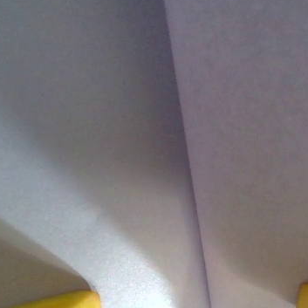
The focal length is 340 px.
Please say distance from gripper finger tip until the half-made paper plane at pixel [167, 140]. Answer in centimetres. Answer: approximately 4.6 centimetres
